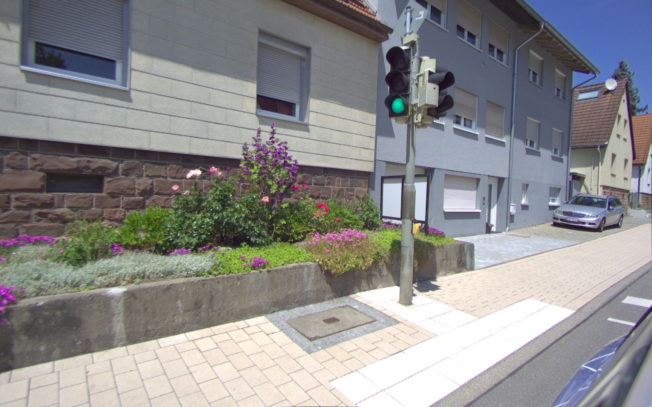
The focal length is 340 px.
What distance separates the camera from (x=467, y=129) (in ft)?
36.6

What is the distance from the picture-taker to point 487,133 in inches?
473

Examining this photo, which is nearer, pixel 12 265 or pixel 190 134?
pixel 12 265

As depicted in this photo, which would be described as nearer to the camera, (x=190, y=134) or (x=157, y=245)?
(x=157, y=245)

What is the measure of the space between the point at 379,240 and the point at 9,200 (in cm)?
495

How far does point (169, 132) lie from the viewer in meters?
5.42

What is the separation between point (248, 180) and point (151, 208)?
155cm

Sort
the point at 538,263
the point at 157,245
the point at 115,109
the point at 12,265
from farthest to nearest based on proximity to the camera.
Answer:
the point at 538,263 > the point at 115,109 > the point at 157,245 > the point at 12,265

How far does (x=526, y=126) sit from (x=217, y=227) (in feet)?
46.1

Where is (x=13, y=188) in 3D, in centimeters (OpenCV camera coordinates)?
(-393, -13, 431)

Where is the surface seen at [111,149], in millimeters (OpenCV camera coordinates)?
(-3097, -712, 4977)

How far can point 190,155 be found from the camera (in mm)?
5657

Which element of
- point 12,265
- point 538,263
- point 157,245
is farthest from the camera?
point 538,263

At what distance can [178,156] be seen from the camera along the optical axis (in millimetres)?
5535

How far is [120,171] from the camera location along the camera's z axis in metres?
5.03

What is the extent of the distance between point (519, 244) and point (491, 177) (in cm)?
373

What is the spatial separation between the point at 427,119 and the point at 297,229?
229 cm

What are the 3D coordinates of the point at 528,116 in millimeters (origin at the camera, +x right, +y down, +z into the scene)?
(8595, -3342, 14026)

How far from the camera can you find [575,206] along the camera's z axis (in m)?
14.4

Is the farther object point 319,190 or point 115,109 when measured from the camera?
point 319,190

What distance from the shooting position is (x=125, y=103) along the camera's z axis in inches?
197

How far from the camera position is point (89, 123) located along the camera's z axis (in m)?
4.75

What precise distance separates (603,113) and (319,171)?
1003 inches
